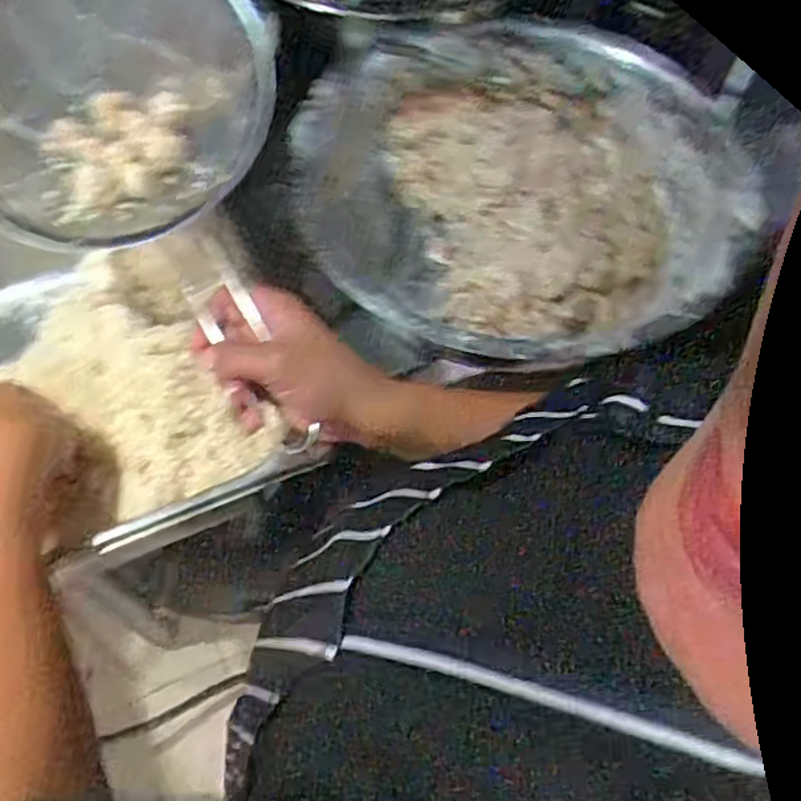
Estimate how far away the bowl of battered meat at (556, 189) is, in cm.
62.8
